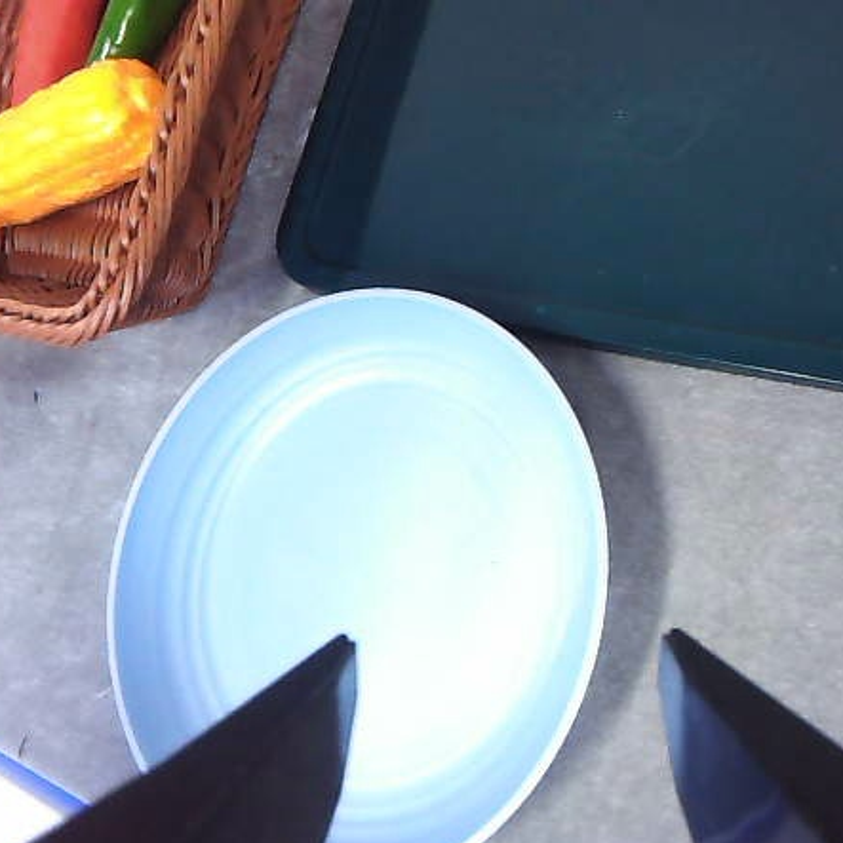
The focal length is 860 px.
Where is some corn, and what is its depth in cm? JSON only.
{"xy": [78, 137], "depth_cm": 35.4}
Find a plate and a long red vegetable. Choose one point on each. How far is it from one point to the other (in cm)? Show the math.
Plate: pixel (373, 474), depth ≈ 31.9 cm
Long red vegetable: pixel (54, 56), depth ≈ 38.8 cm
Difference across the image ≈ 24.3 cm
Depth difference = 38.8 - 31.9 = 6.9 cm
Straight-line distance = sqrt(difference across the image^2 + depth difference^2) = sqrt(24.3^2 + 6.9^2) = 25.3 cm
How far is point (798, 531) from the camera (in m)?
0.249
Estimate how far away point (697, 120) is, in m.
0.286
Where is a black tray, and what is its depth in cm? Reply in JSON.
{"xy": [788, 189], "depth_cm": 26.8}
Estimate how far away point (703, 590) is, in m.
0.258
